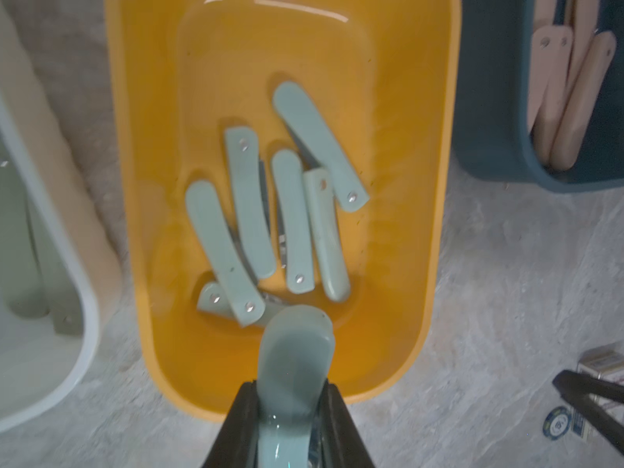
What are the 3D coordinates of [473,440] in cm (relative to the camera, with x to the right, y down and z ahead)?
(17.4, 21.0, 28.8)

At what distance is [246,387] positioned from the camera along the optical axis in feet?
0.279

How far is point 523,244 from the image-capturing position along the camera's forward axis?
26.5cm

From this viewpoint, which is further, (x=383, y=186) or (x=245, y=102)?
(x=383, y=186)

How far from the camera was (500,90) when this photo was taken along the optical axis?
175 mm

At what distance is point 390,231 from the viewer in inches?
7.44

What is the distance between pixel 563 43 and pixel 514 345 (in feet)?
0.829

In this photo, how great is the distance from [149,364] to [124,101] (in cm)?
10.8

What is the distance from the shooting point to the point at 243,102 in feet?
0.554

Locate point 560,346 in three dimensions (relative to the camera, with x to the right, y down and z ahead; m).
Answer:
(0.273, 0.116, 0.304)

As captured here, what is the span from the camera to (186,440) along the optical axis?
0.194 m

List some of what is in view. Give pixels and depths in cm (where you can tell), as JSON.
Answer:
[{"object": "light teal fruit knife", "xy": [295, 352]}, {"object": "blue box", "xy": [495, 142], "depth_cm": 18.5}, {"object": "white box", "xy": [91, 312], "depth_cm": 10.5}, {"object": "yellow storage box", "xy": [126, 161], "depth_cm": 10.2}]

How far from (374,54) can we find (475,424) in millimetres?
347

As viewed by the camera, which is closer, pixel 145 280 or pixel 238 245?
pixel 145 280

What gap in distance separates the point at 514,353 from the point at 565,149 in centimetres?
18.9

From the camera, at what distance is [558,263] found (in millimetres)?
283

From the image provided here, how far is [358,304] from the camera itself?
210mm

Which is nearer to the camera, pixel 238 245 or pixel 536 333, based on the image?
pixel 238 245
